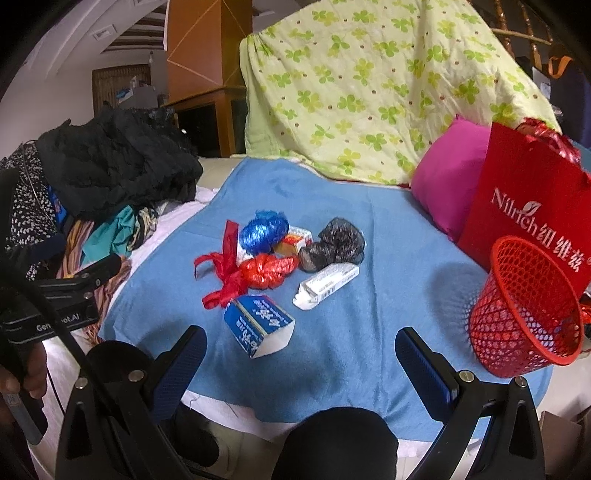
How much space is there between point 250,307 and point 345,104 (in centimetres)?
101.8

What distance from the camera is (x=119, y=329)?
31.1 cm

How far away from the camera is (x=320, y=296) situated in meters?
0.336

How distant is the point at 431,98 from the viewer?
2.008ft

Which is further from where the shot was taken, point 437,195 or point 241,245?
point 437,195

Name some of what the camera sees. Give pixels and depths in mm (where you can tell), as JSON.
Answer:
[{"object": "red paper bag", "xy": [528, 199]}, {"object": "red mesh basket", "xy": [525, 314]}, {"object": "black bag", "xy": [336, 246], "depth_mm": 386}, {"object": "small orange box", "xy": [296, 240], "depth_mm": 418}, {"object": "red crumpled bag", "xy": [270, 271], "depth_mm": 360}, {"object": "blue crumpled bag", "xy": [264, 231], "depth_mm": 400}]

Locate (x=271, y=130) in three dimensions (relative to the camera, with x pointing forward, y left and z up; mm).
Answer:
(1026, 143, 664)

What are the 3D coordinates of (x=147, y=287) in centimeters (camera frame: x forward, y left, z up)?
(37.8, 30.4, -5.5)

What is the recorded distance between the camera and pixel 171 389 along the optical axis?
66mm

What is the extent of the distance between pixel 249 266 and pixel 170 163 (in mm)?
514

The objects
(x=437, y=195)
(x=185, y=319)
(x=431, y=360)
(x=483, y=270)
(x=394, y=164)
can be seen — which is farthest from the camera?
(x=394, y=164)

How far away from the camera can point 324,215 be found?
58.5cm

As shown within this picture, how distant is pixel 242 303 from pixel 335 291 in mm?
147

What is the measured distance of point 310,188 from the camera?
0.735 meters

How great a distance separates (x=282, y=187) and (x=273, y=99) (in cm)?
53.6

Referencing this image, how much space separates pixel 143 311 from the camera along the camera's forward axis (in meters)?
0.339

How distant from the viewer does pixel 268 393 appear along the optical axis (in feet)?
0.810

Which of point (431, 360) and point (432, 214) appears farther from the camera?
point (432, 214)
